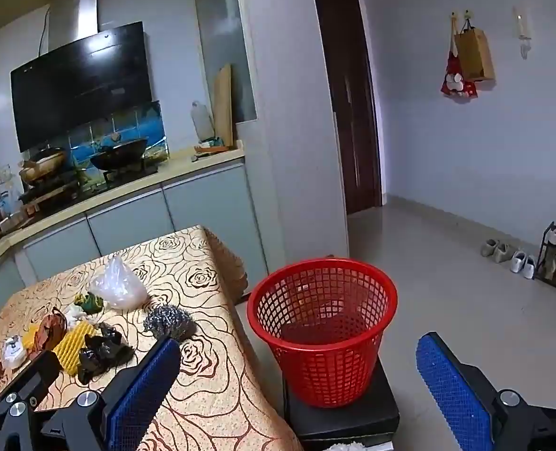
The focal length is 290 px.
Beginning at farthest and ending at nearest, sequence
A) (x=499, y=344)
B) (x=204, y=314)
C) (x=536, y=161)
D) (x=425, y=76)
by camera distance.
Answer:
(x=425, y=76) > (x=536, y=161) > (x=499, y=344) > (x=204, y=314)

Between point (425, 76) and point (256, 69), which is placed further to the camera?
point (425, 76)

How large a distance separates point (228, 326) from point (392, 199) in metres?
2.432

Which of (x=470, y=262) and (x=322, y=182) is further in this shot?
(x=470, y=262)

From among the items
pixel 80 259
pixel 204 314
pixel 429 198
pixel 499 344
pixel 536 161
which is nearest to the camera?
pixel 204 314

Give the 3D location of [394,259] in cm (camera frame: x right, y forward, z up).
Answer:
(70.7, 167.2, -19.9)

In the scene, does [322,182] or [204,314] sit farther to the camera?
[322,182]

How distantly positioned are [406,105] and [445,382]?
236.2 cm

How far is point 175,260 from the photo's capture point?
57.4 cm

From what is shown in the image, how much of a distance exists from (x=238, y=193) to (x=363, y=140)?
1.426 m

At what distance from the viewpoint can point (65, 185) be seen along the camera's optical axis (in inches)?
43.74

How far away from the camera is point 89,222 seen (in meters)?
1.070

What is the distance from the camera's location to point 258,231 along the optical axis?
1.440m

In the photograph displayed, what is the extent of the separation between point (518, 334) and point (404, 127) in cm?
175.0

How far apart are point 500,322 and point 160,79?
2230 millimetres

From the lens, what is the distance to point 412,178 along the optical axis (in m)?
2.207

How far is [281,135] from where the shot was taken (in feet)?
3.490

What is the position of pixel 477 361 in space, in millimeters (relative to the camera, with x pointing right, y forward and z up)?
(786, 854, -520)

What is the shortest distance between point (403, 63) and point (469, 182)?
103.3 cm

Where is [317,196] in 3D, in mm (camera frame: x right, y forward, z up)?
(165, 1208, 122)

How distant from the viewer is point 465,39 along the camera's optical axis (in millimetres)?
1230

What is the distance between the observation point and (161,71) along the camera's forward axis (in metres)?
1.488

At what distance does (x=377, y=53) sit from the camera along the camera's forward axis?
201.9 centimetres
